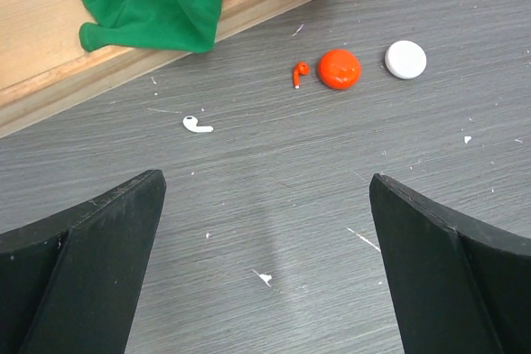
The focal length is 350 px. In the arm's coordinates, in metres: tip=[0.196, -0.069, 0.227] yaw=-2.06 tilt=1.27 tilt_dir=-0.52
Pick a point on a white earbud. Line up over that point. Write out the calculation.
White earbud: pixel (190, 123)
Going straight down, the gripper lands at: (248, 238)
Gap right in the picture ~ -0.067 m
Gap up in the picture ~ 0.117 m
Picture right, in the arm's axes = (cos(yaw), sin(yaw)) = (cos(-2.06), sin(-2.06)) = (-0.470, -0.883)
Picture up, in the arm's axes = (-sin(yaw), cos(yaw)) = (0.883, -0.470)
Move = gap right * picture right + gap up * picture up = -0.067 * (-0.470, -0.883) + 0.117 * (0.883, -0.470) = (0.135, 0.004) m
New position = tip + move = (0.196, -0.069) + (0.135, 0.004) = (0.331, -0.065) m
Distance to move = sqrt(0.135**2 + 0.004**2) = 0.135 m
Lined up before moving (within 0.02 m)? 0.135 >= 0.02, so no
